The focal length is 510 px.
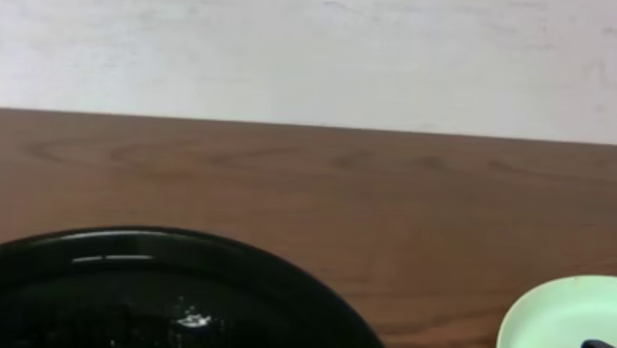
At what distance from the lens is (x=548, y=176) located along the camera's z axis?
530mm

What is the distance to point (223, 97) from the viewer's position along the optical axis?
0.61 meters

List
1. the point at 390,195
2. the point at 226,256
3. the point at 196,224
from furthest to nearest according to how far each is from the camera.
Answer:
the point at 390,195 > the point at 196,224 > the point at 226,256

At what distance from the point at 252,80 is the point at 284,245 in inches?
10.12

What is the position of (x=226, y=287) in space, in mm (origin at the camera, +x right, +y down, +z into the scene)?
(-57, 78, 346)

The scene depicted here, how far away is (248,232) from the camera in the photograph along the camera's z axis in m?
0.42

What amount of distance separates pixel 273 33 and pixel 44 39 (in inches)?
10.34

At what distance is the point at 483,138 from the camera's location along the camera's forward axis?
2.002ft

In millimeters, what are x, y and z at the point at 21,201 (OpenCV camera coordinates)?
(-252, 24, 442)

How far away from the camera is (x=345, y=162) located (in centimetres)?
53.9

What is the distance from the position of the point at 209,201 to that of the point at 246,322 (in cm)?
16.1

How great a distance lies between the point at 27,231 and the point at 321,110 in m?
0.34

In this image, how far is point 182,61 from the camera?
1.935 ft

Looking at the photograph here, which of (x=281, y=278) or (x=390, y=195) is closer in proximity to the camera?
(x=281, y=278)

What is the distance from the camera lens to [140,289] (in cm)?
34.3

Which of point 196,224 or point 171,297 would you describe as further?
point 196,224

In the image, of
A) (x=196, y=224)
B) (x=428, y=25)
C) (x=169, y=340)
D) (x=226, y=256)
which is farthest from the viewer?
(x=428, y=25)

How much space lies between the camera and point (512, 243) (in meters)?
0.42

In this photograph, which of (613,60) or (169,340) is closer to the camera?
(169,340)

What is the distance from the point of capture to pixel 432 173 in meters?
0.53

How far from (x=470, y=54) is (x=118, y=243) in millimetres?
420

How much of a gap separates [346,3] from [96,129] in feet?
1.03

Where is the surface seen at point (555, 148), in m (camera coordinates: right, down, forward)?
(0.288, -0.030, 0.596)
